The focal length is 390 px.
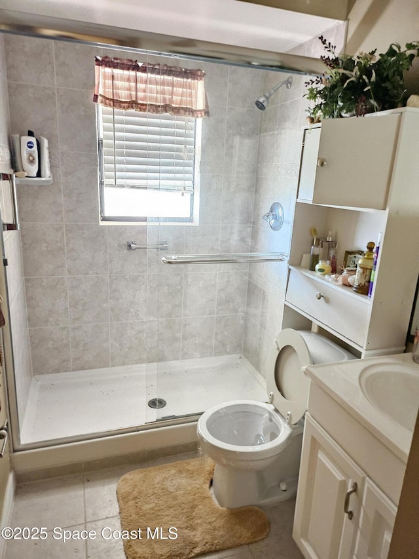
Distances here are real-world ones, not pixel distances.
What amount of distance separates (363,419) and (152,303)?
1.87 m

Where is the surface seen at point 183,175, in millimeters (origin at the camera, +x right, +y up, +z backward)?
(-151, 603, -2254)

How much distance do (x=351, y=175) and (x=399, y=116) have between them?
257 mm

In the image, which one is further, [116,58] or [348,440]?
[116,58]

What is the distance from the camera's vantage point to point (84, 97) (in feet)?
7.86

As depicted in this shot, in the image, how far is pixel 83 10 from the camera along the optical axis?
1.90 meters

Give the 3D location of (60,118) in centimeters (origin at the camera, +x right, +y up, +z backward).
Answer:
(-92, 99, -238)

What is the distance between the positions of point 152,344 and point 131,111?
5.17 feet

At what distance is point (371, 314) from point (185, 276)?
1208 millimetres

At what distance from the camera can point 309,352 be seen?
1.77 m

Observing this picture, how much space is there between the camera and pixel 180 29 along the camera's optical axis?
2.11 metres

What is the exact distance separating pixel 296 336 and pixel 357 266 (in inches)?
17.4

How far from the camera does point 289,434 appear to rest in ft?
5.94

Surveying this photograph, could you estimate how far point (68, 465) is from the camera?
2.02 m

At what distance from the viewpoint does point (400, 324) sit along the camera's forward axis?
155 cm

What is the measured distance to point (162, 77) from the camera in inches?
86.1

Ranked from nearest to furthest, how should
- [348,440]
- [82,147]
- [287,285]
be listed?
1. [348,440]
2. [287,285]
3. [82,147]

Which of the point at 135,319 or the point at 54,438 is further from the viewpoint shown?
the point at 135,319

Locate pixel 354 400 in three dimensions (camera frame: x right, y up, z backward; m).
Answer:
(0.45, -0.37, -1.19)

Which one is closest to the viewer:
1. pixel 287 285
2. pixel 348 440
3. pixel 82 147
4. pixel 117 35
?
pixel 348 440

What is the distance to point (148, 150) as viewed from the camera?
2332mm

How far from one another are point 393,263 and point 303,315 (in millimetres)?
617
